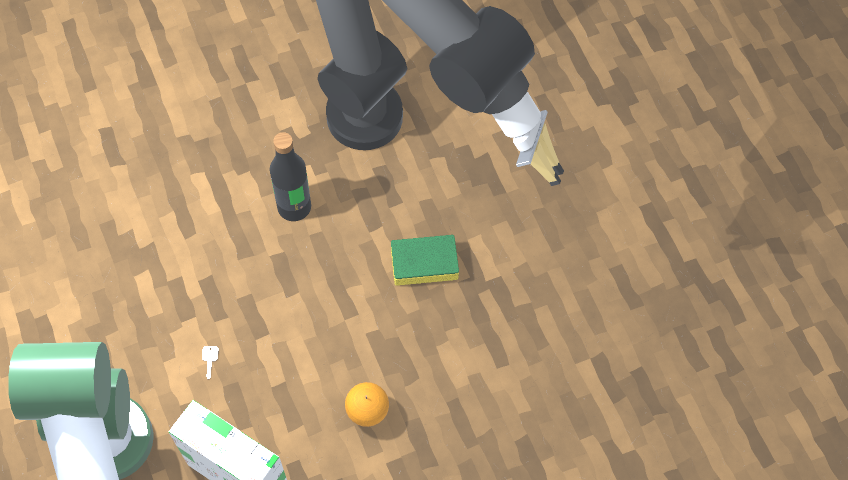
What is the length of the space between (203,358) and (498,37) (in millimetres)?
738

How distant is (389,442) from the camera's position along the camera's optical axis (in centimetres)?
200.4

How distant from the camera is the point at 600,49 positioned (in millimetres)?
2334

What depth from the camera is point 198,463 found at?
6.220 ft

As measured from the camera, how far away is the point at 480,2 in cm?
237.5

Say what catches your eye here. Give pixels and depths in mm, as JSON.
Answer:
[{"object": "bottle", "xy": [289, 180], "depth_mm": 2040}, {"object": "sponge", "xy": [424, 260], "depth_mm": 2105}]

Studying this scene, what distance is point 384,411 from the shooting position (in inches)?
77.86

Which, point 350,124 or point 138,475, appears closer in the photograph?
point 138,475

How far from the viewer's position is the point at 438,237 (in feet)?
6.967

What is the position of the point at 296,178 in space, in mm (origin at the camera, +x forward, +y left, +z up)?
(2043, 210, 101)

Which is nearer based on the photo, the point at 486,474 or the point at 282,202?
the point at 486,474

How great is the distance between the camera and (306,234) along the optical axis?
2.160 m

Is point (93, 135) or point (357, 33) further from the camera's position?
point (93, 135)

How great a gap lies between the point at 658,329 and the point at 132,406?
877mm

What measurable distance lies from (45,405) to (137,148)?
26.96 inches

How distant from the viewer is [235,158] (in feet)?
7.289

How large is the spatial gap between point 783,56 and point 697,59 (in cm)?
16.3

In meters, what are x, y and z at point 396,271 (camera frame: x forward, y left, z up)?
(2.095, 0.046, -0.053)
